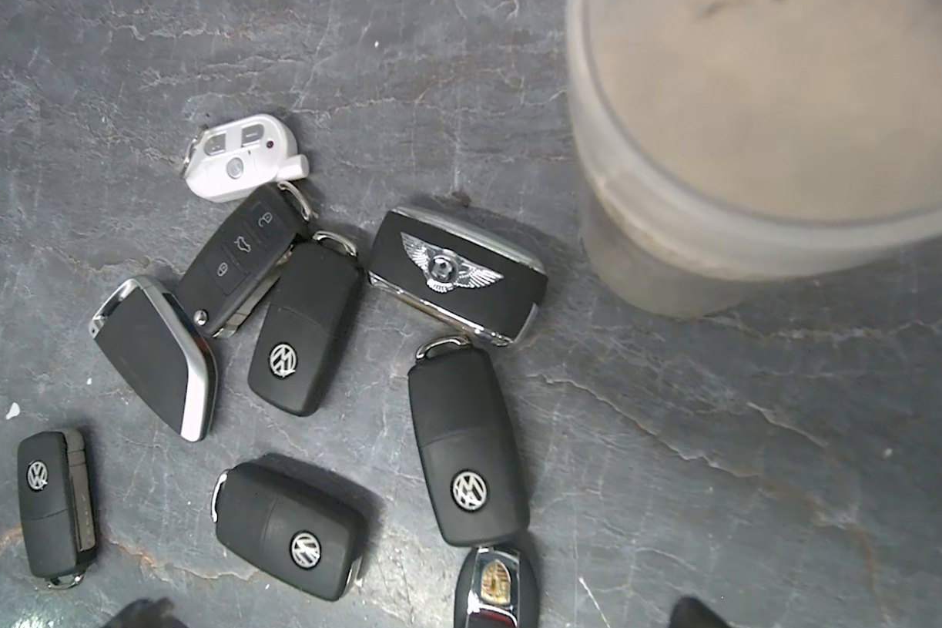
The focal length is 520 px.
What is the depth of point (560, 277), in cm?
19.1
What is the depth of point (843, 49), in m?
0.083
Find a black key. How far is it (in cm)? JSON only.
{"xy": [310, 310], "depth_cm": 20.5}
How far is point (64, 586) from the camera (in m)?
0.246
